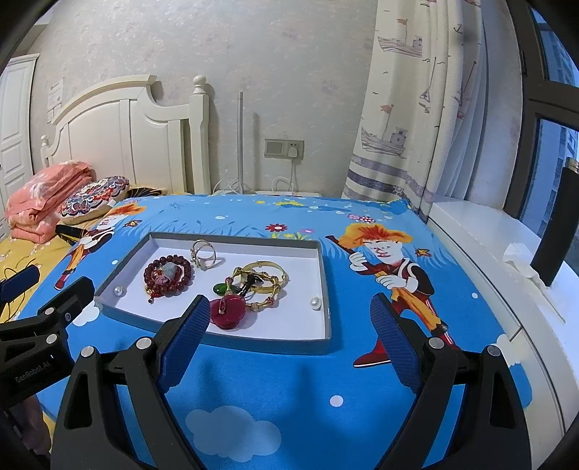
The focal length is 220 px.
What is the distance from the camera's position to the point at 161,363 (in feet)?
0.188

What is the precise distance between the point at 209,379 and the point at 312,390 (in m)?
0.100

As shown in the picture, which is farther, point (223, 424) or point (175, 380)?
point (223, 424)

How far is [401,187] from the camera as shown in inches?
26.28

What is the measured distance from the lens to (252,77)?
77.6 centimetres

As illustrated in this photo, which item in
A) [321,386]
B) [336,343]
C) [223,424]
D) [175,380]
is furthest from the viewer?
[336,343]

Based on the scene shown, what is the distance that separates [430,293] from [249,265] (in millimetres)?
276

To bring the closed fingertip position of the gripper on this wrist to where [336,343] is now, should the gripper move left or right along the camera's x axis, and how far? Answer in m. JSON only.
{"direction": "right", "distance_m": 0.048}

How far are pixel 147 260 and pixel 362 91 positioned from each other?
101.2 centimetres

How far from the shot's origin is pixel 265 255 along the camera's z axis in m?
0.345

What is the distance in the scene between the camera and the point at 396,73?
0.512 m

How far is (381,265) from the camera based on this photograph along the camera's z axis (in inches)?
13.54

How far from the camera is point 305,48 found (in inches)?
27.77

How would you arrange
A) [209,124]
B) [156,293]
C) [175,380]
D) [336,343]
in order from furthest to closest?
[209,124] > [156,293] > [336,343] > [175,380]

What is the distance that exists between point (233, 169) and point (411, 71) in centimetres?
86.0

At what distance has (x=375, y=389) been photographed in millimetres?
171

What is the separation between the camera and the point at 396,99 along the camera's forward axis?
553mm

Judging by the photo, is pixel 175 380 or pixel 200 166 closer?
pixel 175 380

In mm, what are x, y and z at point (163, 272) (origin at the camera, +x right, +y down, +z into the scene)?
(-184, 49, 281)

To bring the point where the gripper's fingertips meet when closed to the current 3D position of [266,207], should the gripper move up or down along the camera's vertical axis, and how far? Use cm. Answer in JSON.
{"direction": "up", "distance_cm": 10.9}

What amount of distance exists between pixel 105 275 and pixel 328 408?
0.375 metres

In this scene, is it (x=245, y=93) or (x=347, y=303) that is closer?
(x=347, y=303)

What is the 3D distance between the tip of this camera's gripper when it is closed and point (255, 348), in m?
0.108

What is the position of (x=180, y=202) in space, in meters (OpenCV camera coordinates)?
(-0.275, -0.091, 0.502)

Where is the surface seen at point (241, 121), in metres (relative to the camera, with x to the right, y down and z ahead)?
(-0.203, -0.482, 0.813)

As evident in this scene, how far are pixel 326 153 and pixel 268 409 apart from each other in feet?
3.232

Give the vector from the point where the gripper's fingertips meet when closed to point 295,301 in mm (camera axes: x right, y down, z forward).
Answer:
(4, 42, 141)
